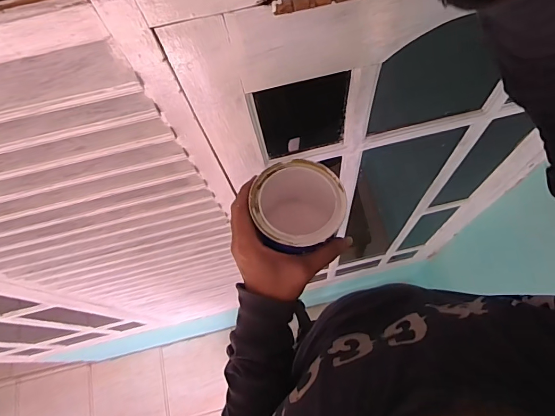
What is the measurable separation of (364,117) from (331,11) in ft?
0.583

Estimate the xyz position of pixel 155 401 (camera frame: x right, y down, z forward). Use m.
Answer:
(-0.689, 1.096, 2.209)

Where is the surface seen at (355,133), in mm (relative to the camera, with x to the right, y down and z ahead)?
(111, -105, 536)

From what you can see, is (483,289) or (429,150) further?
(429,150)

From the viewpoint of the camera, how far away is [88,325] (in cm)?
133.8

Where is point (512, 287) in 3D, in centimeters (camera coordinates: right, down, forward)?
(72.2, 24.4, 114.1)

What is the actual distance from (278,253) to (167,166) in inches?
8.40

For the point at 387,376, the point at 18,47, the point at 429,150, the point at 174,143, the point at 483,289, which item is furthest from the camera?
the point at 429,150

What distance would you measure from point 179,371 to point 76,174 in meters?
2.069

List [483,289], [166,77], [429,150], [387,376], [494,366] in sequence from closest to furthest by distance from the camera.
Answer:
[494,366] < [387,376] < [166,77] < [483,289] < [429,150]

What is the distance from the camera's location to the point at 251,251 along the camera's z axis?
38.2 centimetres

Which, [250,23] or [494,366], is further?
[250,23]

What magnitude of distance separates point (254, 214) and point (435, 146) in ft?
4.091

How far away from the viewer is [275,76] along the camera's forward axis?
1.322 feet

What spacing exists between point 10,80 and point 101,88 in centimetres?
7.5

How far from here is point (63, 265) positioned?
741mm

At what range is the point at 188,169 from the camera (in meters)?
0.525

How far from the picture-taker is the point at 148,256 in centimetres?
78.8

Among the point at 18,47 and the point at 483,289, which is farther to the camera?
the point at 483,289

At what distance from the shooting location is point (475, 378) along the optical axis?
0.776 ft

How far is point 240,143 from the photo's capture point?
0.503 meters

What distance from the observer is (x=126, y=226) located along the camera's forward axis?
0.647m

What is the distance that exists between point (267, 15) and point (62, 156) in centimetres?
28.1
